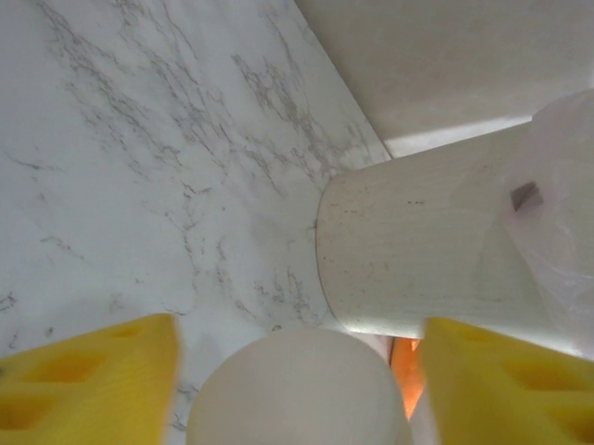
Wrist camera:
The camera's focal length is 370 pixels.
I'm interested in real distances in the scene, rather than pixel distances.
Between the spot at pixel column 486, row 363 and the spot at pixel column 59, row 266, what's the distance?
That's roughly 207 mm.
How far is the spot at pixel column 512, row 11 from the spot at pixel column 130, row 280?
They're about 521 mm apart.
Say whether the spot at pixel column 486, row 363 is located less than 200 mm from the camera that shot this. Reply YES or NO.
YES
